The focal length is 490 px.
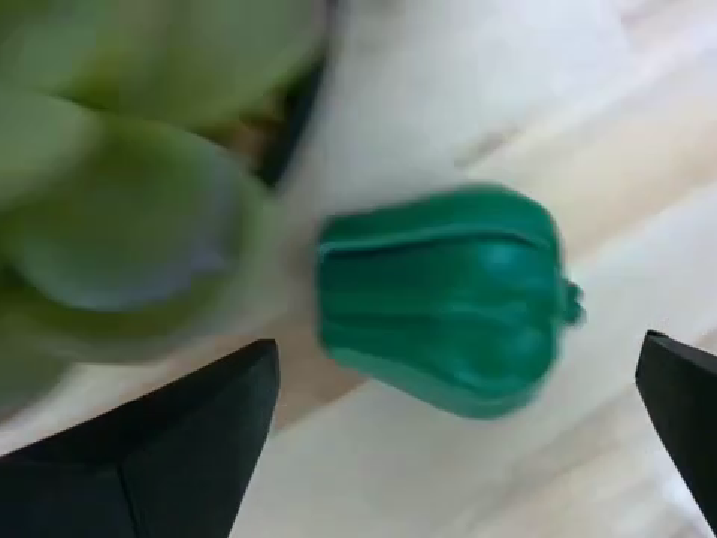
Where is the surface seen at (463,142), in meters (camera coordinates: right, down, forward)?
(0.028, -0.033, 0.124)

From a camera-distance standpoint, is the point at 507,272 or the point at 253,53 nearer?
the point at 253,53

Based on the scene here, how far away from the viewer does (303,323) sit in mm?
123

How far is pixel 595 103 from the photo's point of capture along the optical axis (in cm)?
12.8

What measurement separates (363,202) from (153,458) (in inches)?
2.95

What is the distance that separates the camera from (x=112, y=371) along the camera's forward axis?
0.12 metres

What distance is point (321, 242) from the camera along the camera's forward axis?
0.371 feet

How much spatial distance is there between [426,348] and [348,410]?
1.62 inches

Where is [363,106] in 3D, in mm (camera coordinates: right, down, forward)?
(2, -40, 120)

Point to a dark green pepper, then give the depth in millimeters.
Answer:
[442, 299], 92 millimeters

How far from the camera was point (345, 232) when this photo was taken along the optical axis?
0.11 meters

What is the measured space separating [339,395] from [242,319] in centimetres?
3.1

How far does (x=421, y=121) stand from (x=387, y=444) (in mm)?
85

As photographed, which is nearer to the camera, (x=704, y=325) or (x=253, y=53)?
(x=253, y=53)

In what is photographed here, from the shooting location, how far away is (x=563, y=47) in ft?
0.41

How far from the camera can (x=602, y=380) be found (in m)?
0.14

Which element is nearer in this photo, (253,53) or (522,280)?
(253,53)

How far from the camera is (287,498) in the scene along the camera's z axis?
12.6 centimetres
